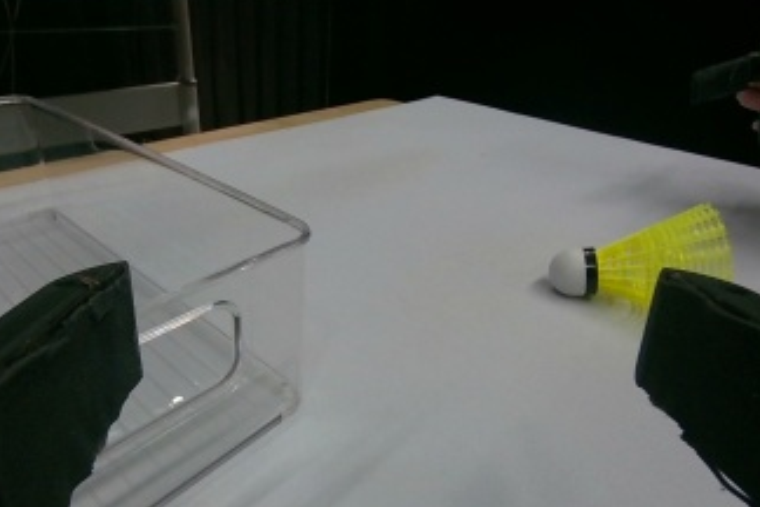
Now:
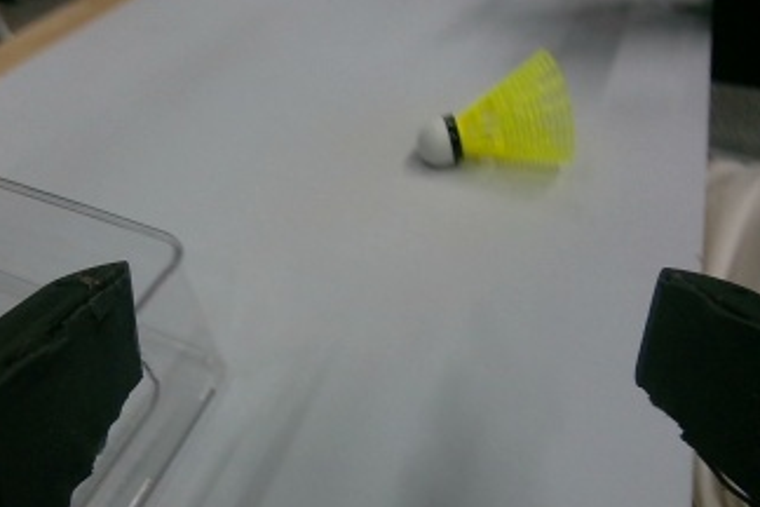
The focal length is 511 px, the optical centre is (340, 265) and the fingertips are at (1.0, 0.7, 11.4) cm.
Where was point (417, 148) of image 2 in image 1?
[547, 273]
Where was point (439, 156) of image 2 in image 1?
[571, 282]
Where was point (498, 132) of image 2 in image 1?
[641, 269]
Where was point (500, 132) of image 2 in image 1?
[644, 269]
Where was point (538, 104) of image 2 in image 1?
[691, 249]
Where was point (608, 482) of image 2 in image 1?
out of view
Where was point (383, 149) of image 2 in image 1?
[510, 270]
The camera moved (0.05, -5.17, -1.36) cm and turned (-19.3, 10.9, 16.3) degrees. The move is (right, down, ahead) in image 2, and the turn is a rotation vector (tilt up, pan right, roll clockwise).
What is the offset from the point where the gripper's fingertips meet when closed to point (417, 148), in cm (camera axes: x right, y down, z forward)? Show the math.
Same point in image 1: (547, 273)
Lens distortion: small
Without the rotation = (547, 273) rotated by (19.3, -10.9, -16.3) degrees = (421, 54)
Shift in y = 54 − 148 = -94 px
Pixels from centre = 54 − 265 = -211 px
Depth = (focal length × move down − pixels from centre × move ahead) / shift = (511 × (-5.17) − (-211) × (-1.36)) / (-94) = (-2641.87 − 286.96) / (-94) = -2928.83 / (-94) = 31.2 cm
Right of the camera = (x − centre x) × depth / focal length = (417 − 340) × 31.2 / 511 = 4.7 cm
Down from the camera = (y − centre y) × depth / focal length = (148 − 265) × 31.2 / 511 = -7.1 cm
From the fingertips = (right, down, depth) − fingertips = (4.7, -7.1, 31.2) − (1.0, 0.7, 11.4) = (3.7, -7.8, 19.8) cm
If I closed now, would that point be between the fingertips? no
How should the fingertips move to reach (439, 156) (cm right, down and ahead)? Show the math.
Same point in image 1: (571, 282)
Lens distortion: small
Without the rotation = (571, 282) rotated by (19.3, -10.9, -16.3) degrees = (444, 58)
Shift in y = 58 − 156 = -98 px
Pixels from centre = 58 − 265 = -207 px
Depth = (focal length × move down − pixels from centre × move ahead) / shift = (511 × (-5.17) − (-207) × (-1.36)) / (-98) = (-2641.87 − 281.52) / (-98) = -2923.39 / (-98) = 29.8 cm
Right of the camera = (x − centre x) × depth / focal length = (439 − 340) × 29.8 / 511 = 5.8 cm
Down from the camera = (y − centre y) × depth / focal length = (156 − 265) × 29.8 / 511 = -6.4 cm
From the fingertips = (right, down, depth) − fingertips = (5.8, -6.4, 29.8) − (1.0, 0.7, 11.4) = (4.8, -7.1, 18.4) cm
If I closed now, would that point be between the fingertips? no
